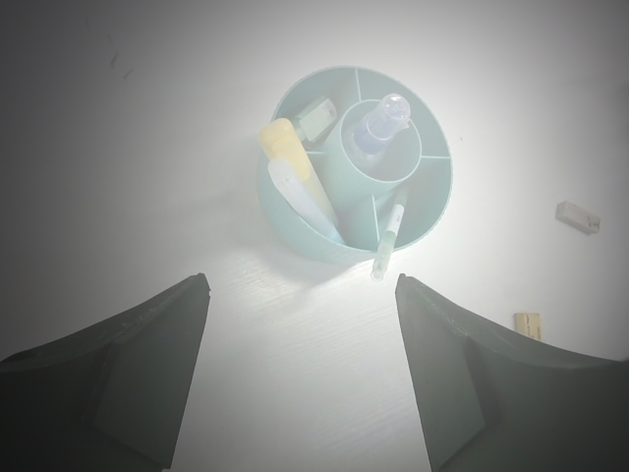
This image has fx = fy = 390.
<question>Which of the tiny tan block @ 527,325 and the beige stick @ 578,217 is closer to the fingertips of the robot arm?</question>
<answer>The tiny tan block.</answer>
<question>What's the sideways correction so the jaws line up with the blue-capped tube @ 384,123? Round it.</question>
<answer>5 centimetres to the right.</answer>
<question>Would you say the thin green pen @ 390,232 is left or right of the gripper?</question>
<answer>Right.</answer>
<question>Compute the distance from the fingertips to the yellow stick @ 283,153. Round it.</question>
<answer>12 centimetres.</answer>
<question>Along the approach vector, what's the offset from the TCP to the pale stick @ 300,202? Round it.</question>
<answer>10 centimetres.</answer>
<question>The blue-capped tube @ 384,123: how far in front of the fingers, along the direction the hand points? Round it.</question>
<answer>12 centimetres.</answer>
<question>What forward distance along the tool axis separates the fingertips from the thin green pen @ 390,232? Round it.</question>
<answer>10 centimetres.</answer>
